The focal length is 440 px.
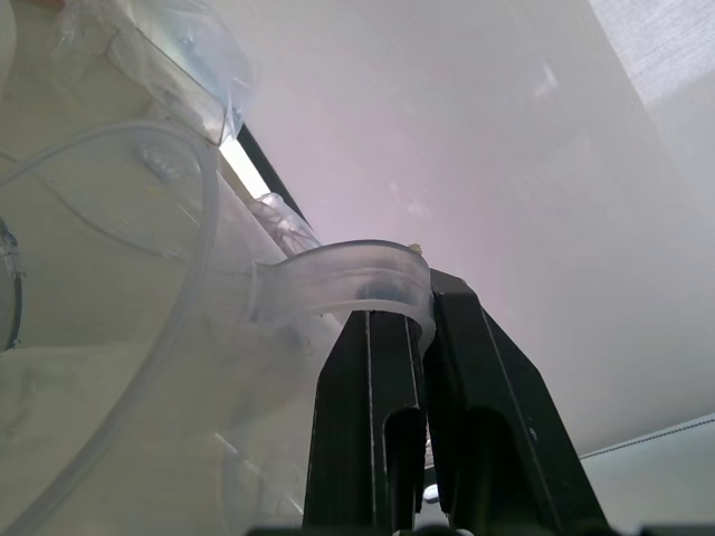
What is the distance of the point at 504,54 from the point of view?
589mm

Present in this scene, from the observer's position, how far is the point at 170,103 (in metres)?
0.499

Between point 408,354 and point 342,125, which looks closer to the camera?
point 408,354

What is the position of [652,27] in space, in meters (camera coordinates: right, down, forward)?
(0.354, -0.284, 0.519)

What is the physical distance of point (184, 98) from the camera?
51.3 centimetres

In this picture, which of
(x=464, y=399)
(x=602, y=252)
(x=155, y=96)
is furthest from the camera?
(x=602, y=252)

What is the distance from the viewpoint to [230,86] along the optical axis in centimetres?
57.2

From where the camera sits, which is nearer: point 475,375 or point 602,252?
point 475,375

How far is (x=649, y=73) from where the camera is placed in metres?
0.543

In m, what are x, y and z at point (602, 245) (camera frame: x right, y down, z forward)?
(0.383, -0.035, 0.675)

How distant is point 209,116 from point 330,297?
1.698 feet

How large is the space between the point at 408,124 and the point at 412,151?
0.137ft

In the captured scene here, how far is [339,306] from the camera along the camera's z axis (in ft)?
0.247

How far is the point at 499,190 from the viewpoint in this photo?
27.01 inches

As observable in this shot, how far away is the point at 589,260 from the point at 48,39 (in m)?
0.749

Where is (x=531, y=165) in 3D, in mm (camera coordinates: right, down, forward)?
(264, -151, 655)

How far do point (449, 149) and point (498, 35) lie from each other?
166mm

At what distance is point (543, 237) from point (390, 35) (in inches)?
14.99

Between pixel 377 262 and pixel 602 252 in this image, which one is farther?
pixel 602 252

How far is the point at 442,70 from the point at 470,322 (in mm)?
636

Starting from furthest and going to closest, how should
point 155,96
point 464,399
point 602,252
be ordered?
point 602,252 > point 155,96 > point 464,399

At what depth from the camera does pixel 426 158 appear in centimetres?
69.8

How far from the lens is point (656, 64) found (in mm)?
537
